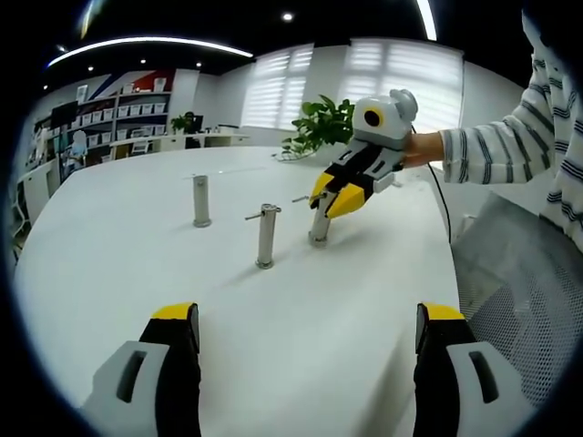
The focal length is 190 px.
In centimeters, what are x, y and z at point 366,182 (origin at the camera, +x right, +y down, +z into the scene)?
(7.0, -4.6, 20.9)

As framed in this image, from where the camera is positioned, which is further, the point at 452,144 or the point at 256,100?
the point at 256,100

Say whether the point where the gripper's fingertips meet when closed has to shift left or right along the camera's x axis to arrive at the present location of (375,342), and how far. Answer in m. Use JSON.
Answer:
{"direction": "right", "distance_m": 0.053}

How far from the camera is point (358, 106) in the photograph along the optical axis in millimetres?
209

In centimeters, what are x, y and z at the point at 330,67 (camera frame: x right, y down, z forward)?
(39.5, -244.5, 230.8)

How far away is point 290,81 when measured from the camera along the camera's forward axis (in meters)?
2.845

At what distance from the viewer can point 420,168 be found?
2009 mm

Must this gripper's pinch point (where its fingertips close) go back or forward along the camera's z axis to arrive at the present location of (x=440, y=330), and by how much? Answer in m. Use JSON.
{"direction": "back", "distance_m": 0.050}

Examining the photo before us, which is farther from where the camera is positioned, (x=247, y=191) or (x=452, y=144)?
(x=247, y=191)

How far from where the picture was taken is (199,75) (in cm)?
350.4

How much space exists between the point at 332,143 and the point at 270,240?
2.503 ft

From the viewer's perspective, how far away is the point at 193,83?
3497mm

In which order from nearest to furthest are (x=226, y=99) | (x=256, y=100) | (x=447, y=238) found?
(x=447, y=238) < (x=256, y=100) < (x=226, y=99)

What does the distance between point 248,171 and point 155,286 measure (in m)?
0.458

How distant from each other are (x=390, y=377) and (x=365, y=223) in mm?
275

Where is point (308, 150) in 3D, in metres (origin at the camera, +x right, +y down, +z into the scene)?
(0.015, -0.341, 0.871)

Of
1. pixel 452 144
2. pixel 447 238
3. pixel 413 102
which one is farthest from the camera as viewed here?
pixel 447 238

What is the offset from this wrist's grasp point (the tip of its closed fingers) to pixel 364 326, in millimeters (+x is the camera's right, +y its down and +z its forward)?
(47, 29, 25)

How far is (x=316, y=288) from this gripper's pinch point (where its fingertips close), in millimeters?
60

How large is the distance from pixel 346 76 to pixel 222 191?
9.594 feet

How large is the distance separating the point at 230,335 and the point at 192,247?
0.385ft

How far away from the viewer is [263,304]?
14.5cm

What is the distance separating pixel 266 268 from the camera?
18.6cm

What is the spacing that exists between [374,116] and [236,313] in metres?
0.253

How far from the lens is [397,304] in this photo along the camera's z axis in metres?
0.167

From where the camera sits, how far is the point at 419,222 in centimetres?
41.8

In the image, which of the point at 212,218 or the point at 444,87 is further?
the point at 444,87
